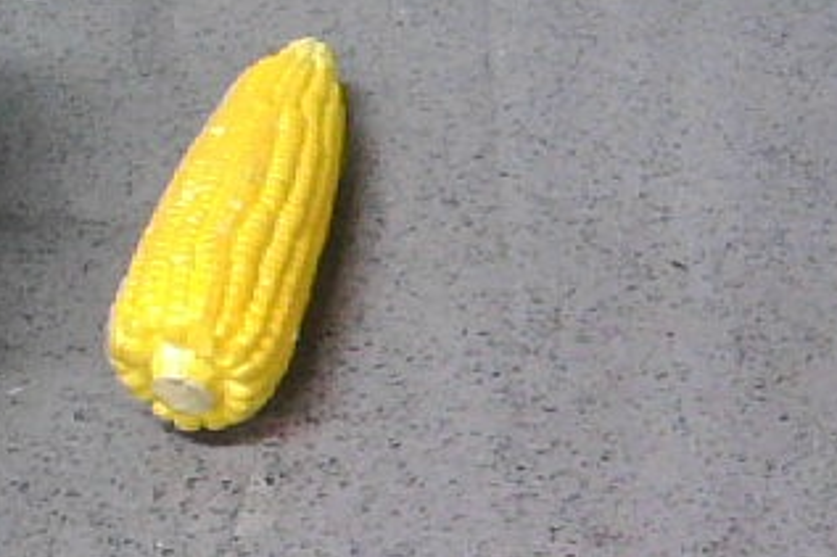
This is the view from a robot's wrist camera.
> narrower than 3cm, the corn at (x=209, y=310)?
No
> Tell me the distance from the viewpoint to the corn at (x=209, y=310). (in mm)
360mm
